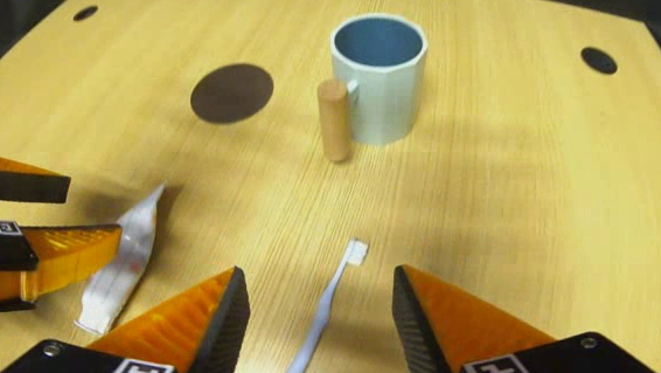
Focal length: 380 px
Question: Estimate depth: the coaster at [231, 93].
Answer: Roughly 14.1 inches.

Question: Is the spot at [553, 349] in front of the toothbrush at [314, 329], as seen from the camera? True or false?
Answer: True.

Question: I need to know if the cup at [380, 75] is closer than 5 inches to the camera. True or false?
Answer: False.

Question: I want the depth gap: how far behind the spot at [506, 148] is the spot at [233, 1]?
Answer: Roughly 5.9 inches.

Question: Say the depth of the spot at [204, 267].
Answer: Roughly 10.7 inches.

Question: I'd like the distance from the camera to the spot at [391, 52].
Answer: Roughly 11.5 inches.

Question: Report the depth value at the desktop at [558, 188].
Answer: Roughly 11.3 inches.

